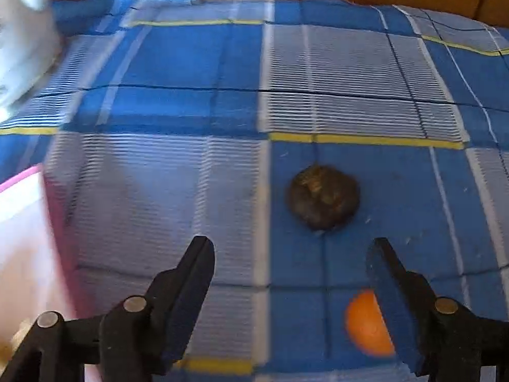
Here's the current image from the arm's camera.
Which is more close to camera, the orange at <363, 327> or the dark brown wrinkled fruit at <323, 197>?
It looks like the orange is nearer.

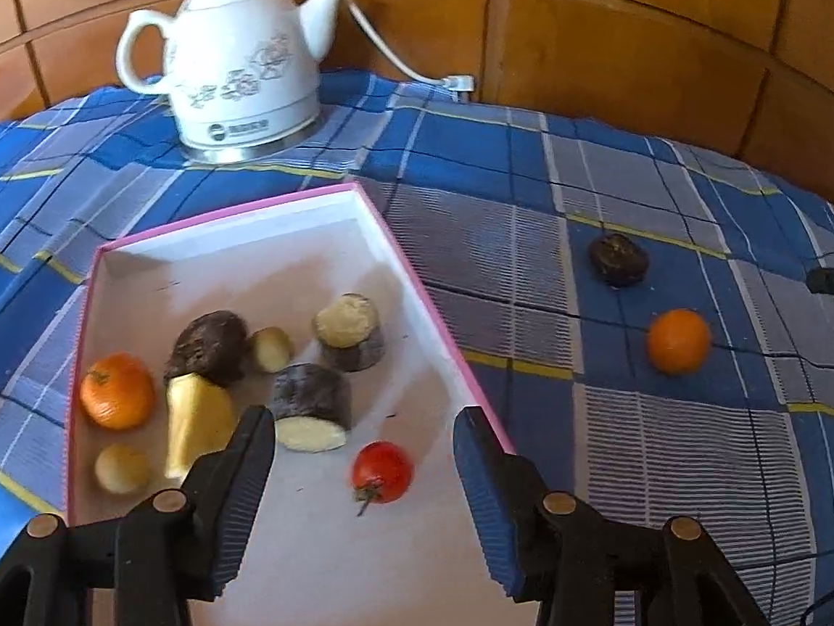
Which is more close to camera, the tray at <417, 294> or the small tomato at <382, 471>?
It looks like the small tomato is nearer.

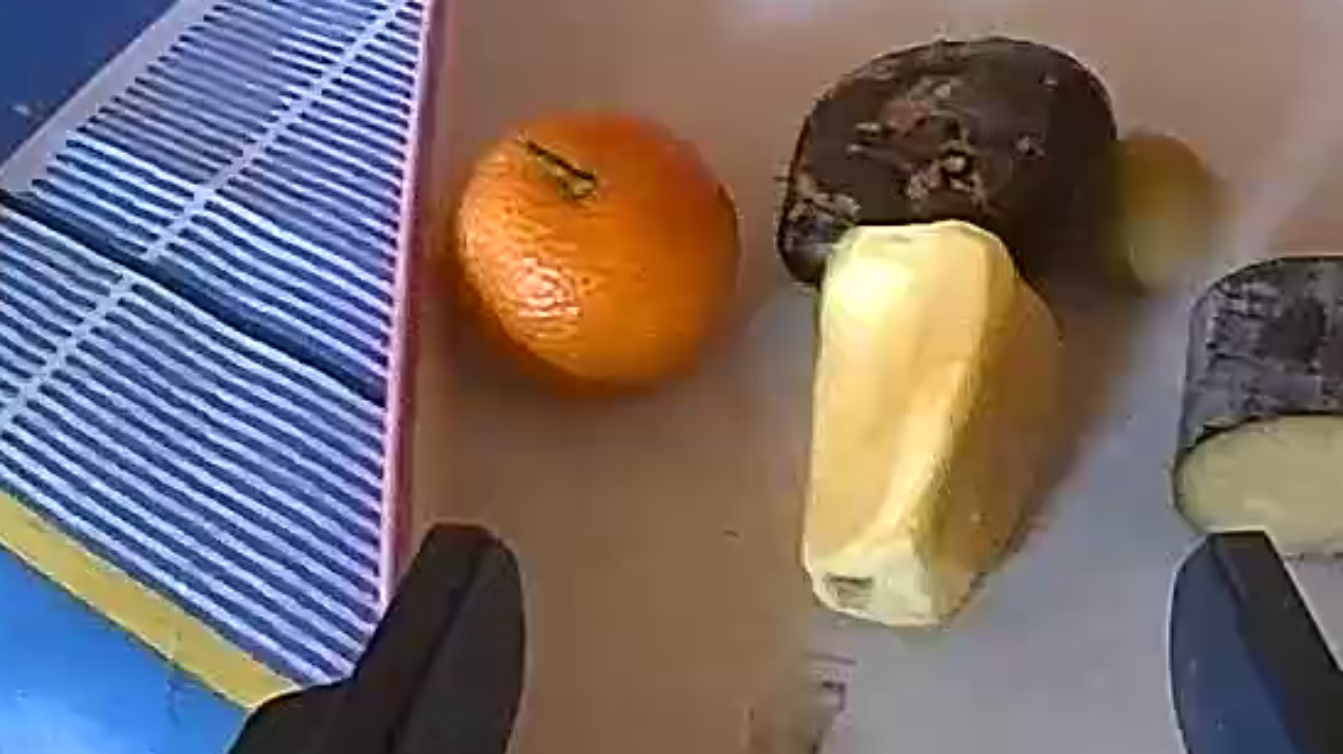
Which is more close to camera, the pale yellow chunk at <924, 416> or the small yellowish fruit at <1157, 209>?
It looks like the pale yellow chunk is nearer.

